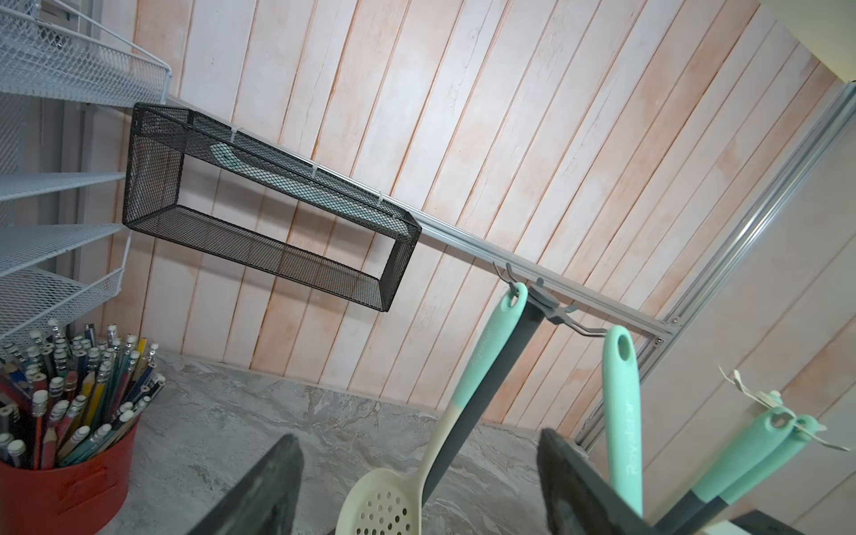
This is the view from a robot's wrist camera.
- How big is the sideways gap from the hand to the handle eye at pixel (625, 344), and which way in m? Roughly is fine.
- Right 0.11 meters.
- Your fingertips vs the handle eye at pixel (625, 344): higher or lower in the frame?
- Lower.
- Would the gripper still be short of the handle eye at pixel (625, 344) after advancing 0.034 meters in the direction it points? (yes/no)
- Yes.
